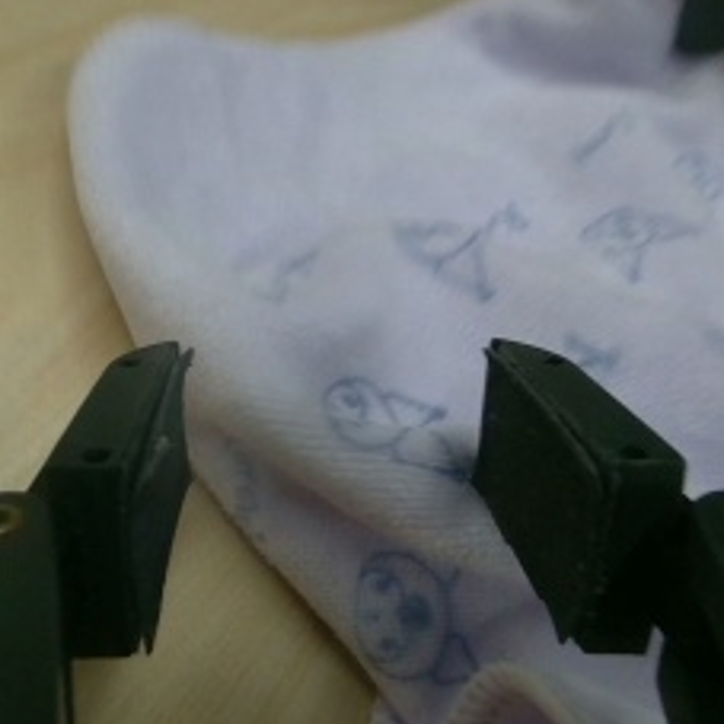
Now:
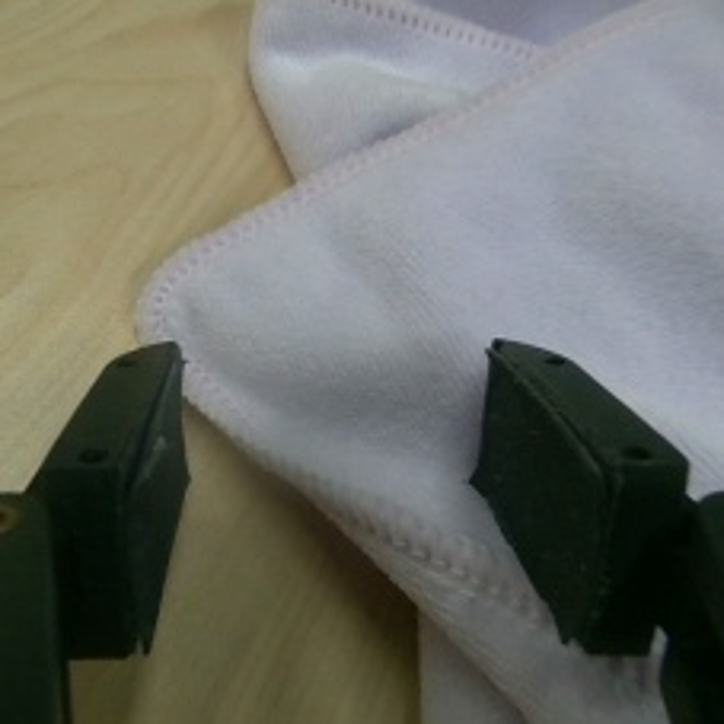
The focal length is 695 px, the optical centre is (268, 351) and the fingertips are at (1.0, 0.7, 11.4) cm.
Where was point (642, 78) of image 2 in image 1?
[641, 137]
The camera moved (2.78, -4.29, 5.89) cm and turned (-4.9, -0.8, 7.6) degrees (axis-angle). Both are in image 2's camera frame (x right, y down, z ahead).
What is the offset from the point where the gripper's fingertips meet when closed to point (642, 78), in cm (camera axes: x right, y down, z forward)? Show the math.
In image 1: (641, 137)
Lens distortion: small
Without the rotation = (641, 137) rotated by (4.9, 0.8, -7.6) degrees = (630, 17)
Parallax in y = 17 - 78 = -61 px
Pixels from centre = 17 - 351 = -334 px
Depth = (focal length × move down - pixels from centre × move ahead) / parallax = (695 × (-4.29) - (-334) × 5.89) / (-61) = (-2981.55 - (-1967.26)) / (-61) = -1014.29 / (-61) = 16.6 cm
Right of the camera = (x - centre x) × depth / focal length = (642 - 268) × 16.6 / 695 = 8.9 cm
Down from the camera = (y - centre y) × depth / focal length = (78 - 351) × 16.6 / 695 = -6.5 cm
From the fingertips = (right, down, depth) - fingertips = (8.9, -6.5, 16.6) - (1.0, 0.7, 11.4) = (7.9, -7.2, 5.2) cm
Is that point where the fingertips would close? no
